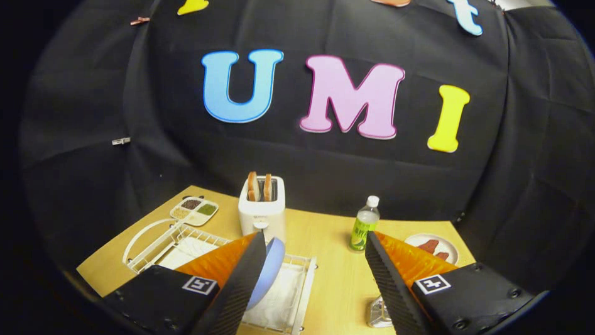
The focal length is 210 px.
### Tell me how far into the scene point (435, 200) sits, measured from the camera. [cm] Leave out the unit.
75.9

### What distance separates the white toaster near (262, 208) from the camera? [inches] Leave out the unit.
19.3

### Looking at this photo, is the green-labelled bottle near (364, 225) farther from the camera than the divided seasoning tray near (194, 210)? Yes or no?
no

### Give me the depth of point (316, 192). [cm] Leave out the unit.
79.7

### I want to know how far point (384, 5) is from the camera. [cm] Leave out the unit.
48.1

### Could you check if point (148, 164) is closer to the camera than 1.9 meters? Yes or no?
yes

